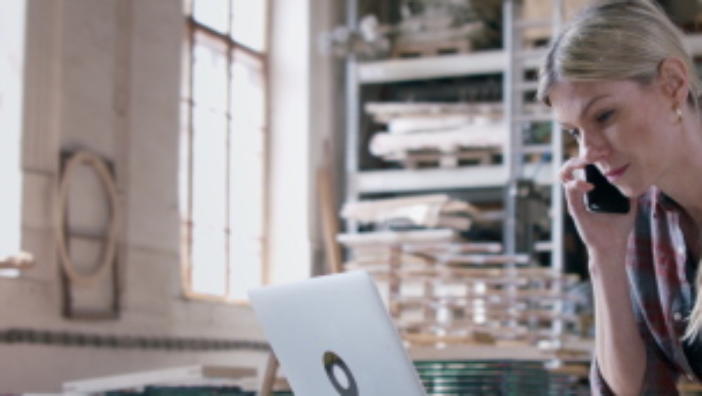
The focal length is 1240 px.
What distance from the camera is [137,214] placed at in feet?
27.1

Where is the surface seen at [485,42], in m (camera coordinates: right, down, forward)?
(1.15, -1.32, 10.59)

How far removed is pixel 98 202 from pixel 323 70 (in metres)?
3.28

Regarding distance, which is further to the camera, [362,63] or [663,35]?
[362,63]

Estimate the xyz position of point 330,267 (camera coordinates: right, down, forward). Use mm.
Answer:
(-169, 572, 10268)

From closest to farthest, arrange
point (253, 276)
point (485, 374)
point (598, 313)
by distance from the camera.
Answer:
point (598, 313) → point (485, 374) → point (253, 276)

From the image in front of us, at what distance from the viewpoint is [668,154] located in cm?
267

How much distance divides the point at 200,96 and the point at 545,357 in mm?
3646

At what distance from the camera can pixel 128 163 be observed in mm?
8213

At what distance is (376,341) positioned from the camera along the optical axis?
2.24 metres

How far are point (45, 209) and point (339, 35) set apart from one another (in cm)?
360

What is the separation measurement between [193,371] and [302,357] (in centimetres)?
323

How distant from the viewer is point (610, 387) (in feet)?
9.49

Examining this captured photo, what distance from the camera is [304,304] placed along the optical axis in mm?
2467

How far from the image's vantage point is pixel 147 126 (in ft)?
27.6

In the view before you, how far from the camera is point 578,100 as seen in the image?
105 inches

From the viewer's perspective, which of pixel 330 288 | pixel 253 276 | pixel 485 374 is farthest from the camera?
pixel 253 276

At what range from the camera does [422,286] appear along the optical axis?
8242 mm

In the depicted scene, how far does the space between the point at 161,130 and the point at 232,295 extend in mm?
1859

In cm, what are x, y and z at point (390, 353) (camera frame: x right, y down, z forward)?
(7, 28, 220)

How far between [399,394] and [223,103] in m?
7.97

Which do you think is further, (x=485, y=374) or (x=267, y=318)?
(x=485, y=374)

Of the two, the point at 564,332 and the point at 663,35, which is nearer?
the point at 663,35
